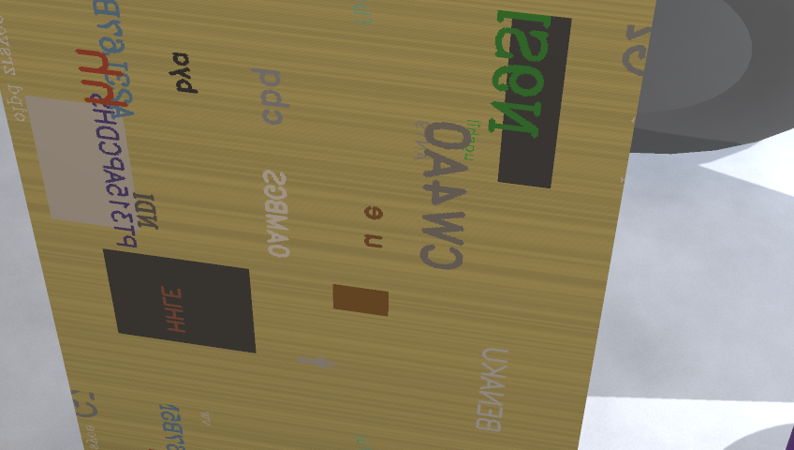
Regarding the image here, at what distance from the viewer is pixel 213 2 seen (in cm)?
35.1

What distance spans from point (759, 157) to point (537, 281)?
31.7cm

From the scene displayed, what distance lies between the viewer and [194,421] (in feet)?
1.56

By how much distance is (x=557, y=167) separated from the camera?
14.46 inches

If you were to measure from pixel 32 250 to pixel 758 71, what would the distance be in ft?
1.31

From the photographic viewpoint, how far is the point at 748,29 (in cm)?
75.5

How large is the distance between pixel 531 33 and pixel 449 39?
2.2 cm

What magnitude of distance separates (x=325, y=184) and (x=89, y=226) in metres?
0.08

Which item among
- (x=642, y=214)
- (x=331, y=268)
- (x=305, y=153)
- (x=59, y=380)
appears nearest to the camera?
(x=305, y=153)

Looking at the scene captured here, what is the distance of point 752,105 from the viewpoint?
68.9 cm

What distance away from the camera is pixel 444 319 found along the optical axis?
417 mm

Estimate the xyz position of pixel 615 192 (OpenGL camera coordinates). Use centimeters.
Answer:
(6.2, 0.9, -37.0)

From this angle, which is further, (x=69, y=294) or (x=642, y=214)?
(x=642, y=214)

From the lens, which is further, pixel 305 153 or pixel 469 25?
pixel 305 153

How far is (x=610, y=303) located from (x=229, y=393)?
0.21 m

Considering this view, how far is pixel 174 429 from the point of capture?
48.2 cm

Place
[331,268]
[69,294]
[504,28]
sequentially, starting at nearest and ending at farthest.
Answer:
[504,28] → [331,268] → [69,294]

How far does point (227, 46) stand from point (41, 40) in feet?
0.18

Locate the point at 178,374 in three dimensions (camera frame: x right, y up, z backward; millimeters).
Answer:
(-77, -53, -460)

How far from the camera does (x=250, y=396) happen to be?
46.0cm

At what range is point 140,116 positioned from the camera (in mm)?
383

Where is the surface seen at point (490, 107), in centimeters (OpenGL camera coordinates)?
(2.6, 3.2, -35.8)

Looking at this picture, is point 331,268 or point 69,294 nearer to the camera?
point 331,268
